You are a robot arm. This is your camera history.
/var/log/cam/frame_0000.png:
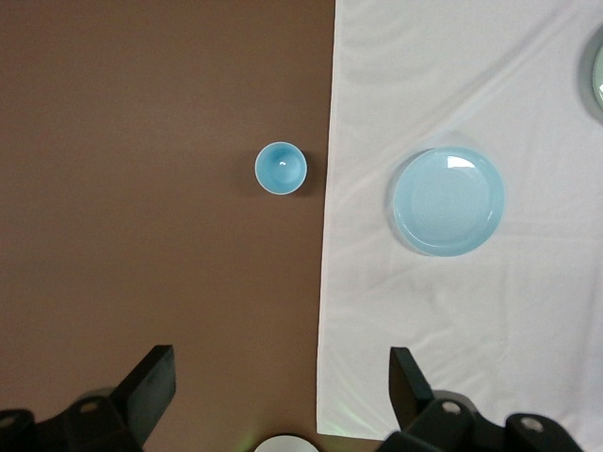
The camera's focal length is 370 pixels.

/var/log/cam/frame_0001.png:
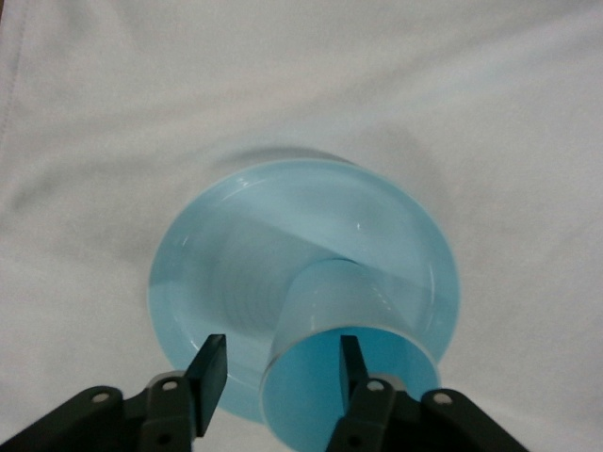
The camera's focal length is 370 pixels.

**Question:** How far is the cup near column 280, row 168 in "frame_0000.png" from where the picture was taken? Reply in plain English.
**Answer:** The cup near column 280, row 168 in "frame_0000.png" appears at a camera distance of 609 millimeters.

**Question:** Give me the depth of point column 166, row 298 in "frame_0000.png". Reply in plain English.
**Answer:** The estimated depth of point column 166, row 298 in "frame_0000.png" from the camera is 668 millimeters.

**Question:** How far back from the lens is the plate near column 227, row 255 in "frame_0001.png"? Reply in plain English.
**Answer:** The plate near column 227, row 255 in "frame_0001.png" sits 222 millimeters from the camera.

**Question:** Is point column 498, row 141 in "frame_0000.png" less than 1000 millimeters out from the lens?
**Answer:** yep

